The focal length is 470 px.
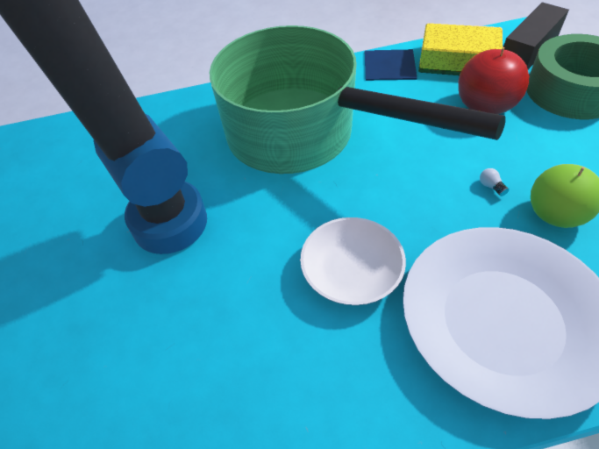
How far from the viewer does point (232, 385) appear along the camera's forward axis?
1.343 ft

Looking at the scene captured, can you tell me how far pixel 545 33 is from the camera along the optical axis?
636 mm

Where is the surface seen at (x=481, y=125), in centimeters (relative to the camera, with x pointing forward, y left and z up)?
(42.2, -16.3, 8.8)

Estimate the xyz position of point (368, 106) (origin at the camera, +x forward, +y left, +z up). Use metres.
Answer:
(0.486, -0.072, 0.122)

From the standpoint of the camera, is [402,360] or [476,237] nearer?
[402,360]

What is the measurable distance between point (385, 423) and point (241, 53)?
0.46m

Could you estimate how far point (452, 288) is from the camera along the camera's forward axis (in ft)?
1.48

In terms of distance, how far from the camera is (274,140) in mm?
519

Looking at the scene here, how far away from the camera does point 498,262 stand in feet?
1.52

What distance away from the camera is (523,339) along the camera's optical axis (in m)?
0.42

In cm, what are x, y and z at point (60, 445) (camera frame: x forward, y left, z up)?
(38.5, 20.0, -18.6)

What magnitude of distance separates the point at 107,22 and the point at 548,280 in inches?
86.60

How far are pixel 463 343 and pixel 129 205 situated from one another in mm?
362

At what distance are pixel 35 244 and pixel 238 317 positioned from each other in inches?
10.17

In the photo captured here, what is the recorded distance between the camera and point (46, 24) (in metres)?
0.30

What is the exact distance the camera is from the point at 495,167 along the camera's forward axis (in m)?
0.55

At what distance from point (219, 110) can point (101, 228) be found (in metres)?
0.19

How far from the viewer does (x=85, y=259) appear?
1.648 feet

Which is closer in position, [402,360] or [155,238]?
[402,360]

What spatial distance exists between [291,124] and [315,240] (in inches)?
5.06
